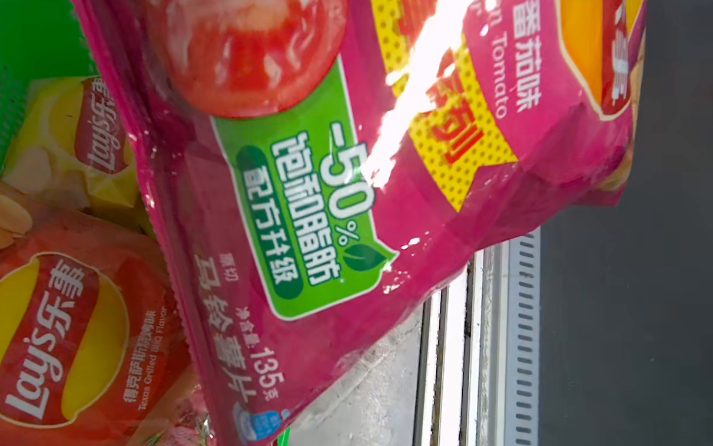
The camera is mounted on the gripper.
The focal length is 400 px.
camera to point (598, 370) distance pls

approx. 45.4 centimetres

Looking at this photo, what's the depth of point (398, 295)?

approx. 11.4 centimetres

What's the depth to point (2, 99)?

approx. 28.9 centimetres

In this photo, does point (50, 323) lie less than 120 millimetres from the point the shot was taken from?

no

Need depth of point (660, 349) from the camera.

approx. 48.7 centimetres

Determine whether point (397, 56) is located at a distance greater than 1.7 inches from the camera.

yes

